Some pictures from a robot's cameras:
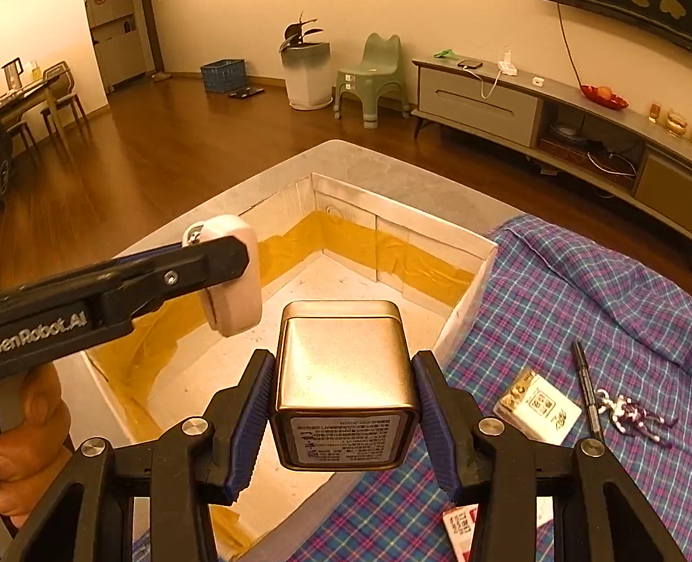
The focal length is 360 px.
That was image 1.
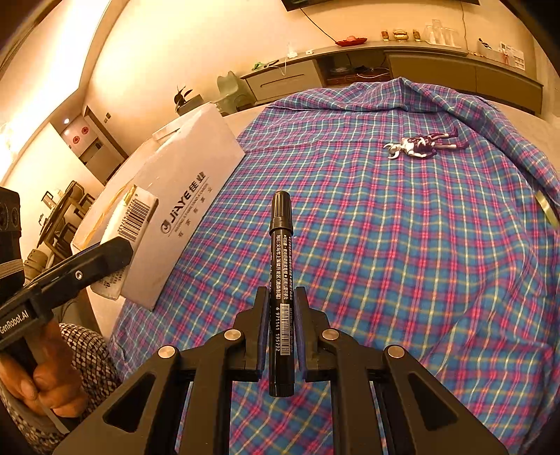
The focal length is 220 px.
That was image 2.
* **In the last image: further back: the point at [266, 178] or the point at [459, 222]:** the point at [266, 178]
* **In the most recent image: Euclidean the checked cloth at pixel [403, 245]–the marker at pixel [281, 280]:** 0.114 metres
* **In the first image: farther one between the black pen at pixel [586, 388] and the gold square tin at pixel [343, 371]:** the black pen
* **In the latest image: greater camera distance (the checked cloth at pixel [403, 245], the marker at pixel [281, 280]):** the checked cloth
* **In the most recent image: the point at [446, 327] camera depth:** 0.110 metres
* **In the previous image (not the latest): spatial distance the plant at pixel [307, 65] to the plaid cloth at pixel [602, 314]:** 2.157 metres
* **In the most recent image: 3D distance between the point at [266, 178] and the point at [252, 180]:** 0.025 metres
